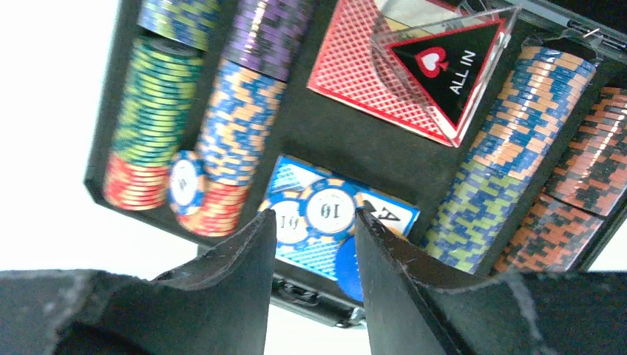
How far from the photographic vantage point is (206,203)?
193 millimetres

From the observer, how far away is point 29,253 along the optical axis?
29.4 cm

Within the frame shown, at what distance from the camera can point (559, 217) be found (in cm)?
18.2

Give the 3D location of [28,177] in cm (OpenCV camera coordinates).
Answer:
(-25.0, -0.1, 27.4)

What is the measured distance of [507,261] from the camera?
0.658 ft

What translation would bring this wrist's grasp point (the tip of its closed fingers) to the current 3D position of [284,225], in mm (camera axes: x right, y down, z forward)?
(-19, 12, 48)

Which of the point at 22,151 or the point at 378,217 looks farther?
the point at 22,151

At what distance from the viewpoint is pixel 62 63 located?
0.246 m

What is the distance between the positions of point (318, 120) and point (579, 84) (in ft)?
0.452

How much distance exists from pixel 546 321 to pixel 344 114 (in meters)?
0.166

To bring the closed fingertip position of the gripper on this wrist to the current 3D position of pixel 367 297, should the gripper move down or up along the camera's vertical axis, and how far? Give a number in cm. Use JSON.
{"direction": "down", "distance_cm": 2.4}

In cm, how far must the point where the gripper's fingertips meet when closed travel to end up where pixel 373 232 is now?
4.5

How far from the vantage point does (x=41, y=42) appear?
0.797ft

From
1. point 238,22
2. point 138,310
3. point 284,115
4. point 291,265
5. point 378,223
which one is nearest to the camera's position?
point 138,310

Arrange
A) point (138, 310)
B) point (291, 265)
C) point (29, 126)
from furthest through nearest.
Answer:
point (29, 126) > point (291, 265) > point (138, 310)

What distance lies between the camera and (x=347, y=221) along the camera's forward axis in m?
0.192

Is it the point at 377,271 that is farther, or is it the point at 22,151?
the point at 22,151

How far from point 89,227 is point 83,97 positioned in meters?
0.114

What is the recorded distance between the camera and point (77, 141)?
0.262m

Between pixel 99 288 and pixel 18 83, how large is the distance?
32.0 centimetres

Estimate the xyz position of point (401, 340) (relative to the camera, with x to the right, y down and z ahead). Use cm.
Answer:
(1.9, 3.6, 7.0)

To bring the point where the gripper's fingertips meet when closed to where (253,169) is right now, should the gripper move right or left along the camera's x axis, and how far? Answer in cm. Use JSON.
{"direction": "left", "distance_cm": 3.8}

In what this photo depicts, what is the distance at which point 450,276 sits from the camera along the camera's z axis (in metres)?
0.071

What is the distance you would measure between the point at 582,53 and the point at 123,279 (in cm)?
21.5

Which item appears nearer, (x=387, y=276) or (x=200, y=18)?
(x=387, y=276)

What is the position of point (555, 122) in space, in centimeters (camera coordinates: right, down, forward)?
(12.7, -3.0, 16.6)

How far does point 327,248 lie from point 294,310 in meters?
0.100
